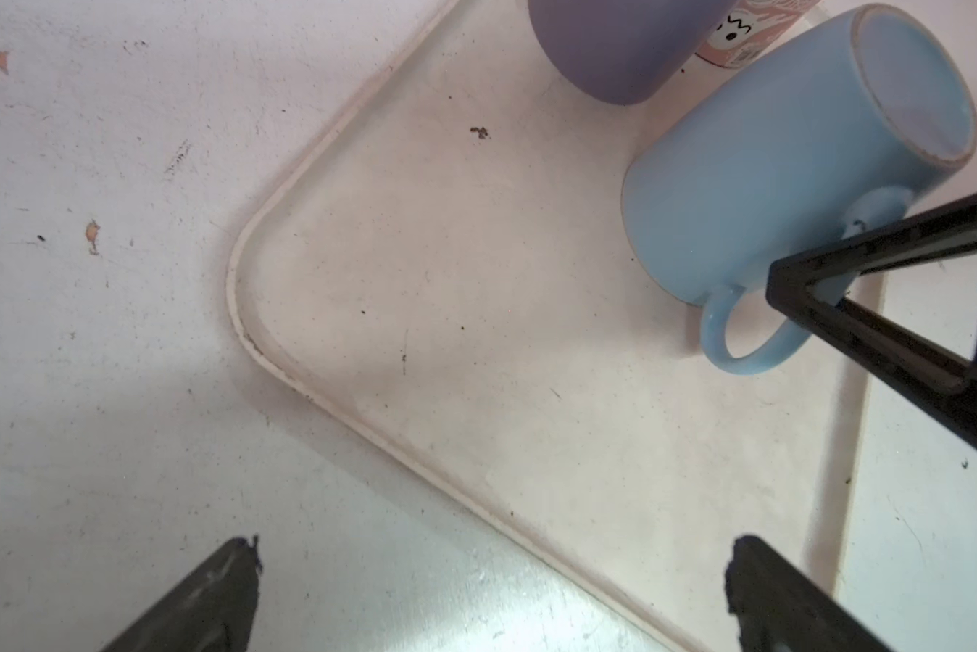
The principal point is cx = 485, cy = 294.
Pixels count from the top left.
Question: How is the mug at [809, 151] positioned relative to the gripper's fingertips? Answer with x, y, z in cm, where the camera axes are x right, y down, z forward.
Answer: (10.6, -9.4, 6.8)

